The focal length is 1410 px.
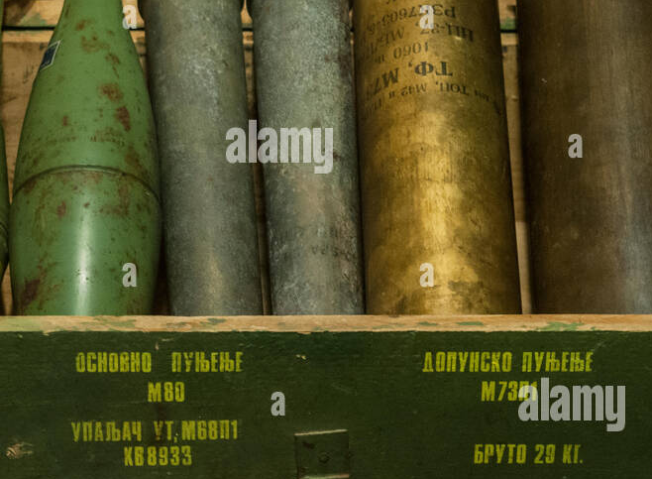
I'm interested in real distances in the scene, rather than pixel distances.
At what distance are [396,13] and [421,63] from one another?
95 mm

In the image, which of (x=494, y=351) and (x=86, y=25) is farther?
(x=86, y=25)

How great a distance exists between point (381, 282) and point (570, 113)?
13.6 inches

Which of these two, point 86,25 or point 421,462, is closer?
point 421,462

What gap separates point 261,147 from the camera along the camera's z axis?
1991mm

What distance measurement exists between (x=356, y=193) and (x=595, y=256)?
0.35 meters

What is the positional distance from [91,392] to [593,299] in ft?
2.11

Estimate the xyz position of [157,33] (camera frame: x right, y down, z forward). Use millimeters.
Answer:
(-245, -299, 2025)

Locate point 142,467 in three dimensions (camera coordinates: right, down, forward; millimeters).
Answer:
(-206, 255, 1581)

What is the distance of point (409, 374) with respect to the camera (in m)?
1.56

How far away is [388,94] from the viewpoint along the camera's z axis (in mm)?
1896

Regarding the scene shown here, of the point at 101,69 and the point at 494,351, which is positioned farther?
the point at 101,69

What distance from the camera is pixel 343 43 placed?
2.03 m

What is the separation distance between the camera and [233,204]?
1916 millimetres

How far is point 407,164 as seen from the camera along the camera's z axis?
1.84m

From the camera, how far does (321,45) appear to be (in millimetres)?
2005

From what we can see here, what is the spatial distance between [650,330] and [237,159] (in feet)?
2.16

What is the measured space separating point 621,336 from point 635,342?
18 millimetres

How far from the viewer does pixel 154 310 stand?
1993mm

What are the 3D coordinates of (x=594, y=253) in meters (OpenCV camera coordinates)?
(0.34, 0.02, 1.80)

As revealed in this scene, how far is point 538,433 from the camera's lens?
159 cm
